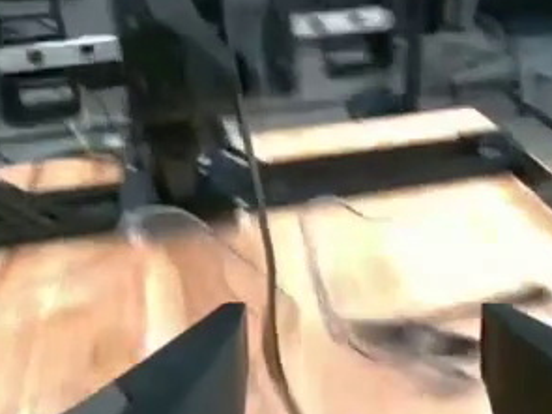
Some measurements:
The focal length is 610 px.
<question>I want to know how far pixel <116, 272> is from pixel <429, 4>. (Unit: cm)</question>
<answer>261.6 cm</answer>
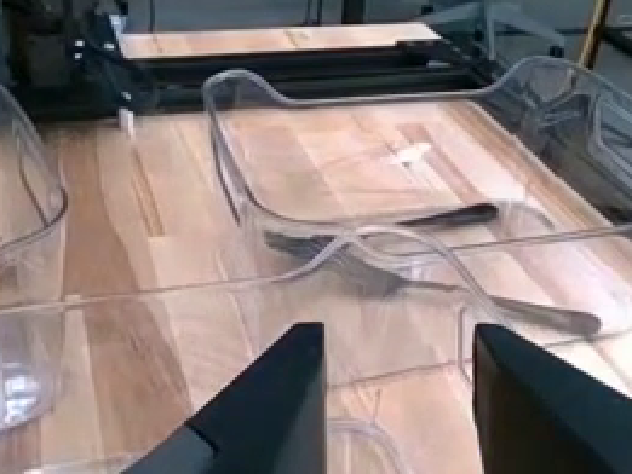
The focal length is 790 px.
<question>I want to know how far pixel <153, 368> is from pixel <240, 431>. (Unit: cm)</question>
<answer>34.2 cm</answer>
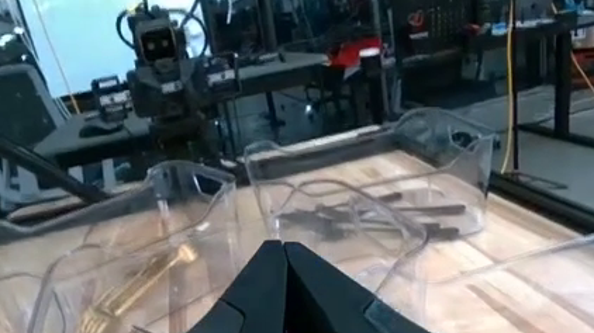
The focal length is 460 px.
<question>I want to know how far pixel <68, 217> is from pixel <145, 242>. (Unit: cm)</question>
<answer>19.3 cm</answer>
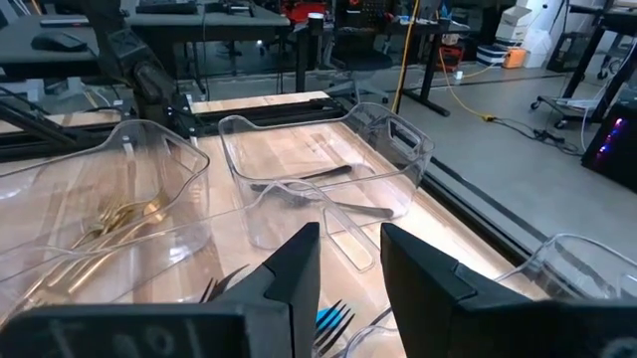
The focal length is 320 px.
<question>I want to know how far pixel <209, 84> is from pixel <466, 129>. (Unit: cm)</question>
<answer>258.2 cm</answer>
